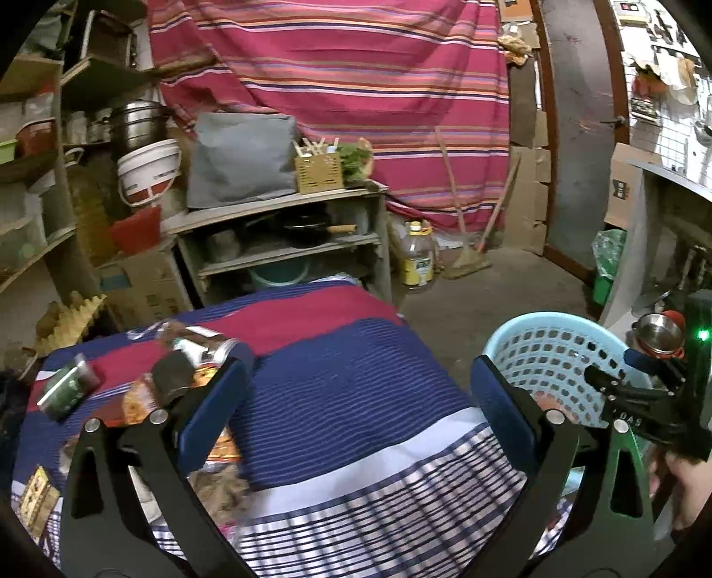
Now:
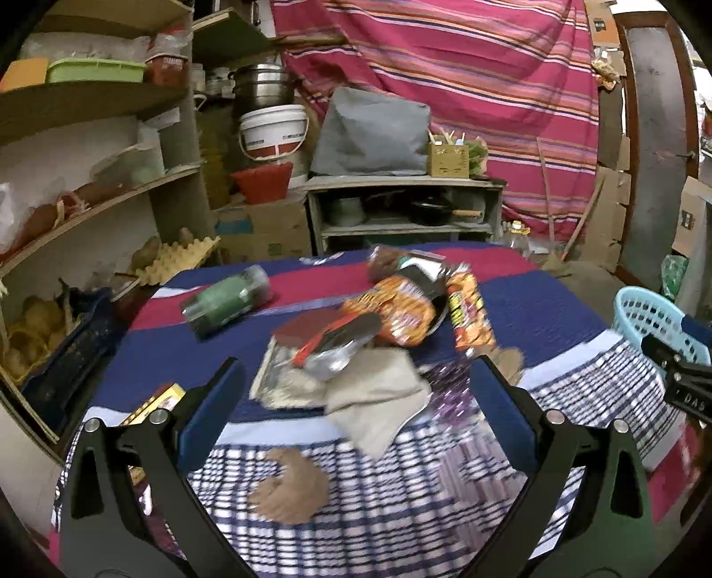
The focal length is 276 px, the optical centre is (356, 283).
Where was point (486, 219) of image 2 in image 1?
[372, 229]
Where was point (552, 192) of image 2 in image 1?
[460, 182]
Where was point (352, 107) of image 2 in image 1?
[214, 134]
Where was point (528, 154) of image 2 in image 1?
[426, 146]
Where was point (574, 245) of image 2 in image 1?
[492, 233]
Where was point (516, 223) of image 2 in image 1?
[415, 224]
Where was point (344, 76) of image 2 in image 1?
[214, 99]
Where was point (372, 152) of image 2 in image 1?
[236, 179]
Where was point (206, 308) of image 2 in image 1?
[50, 399]
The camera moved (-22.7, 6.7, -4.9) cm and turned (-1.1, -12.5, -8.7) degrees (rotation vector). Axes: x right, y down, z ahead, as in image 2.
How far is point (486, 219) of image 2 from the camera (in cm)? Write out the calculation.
Match in image 1: (372, 229)
Lens distortion: too large to triangulate
Depth ≈ 102.7 cm
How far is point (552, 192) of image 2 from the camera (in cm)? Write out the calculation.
Match in image 1: (460, 182)
Lens distortion: too large to triangulate
Depth ≈ 126.5 cm
